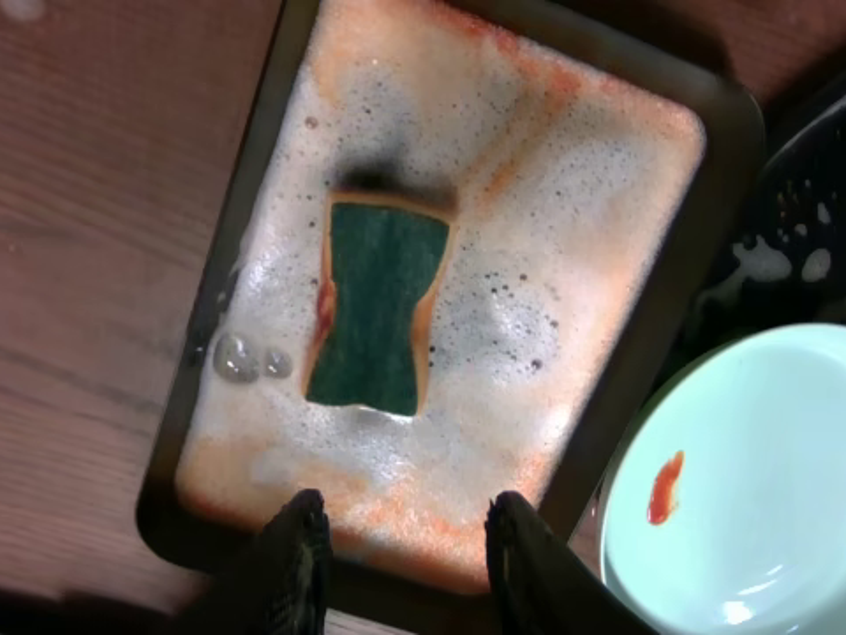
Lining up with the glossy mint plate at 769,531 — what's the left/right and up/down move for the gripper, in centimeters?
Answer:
right by 18.3 centimetres, down by 15.0 centimetres
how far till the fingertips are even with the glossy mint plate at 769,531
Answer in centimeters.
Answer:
approximately 13.9 centimetres
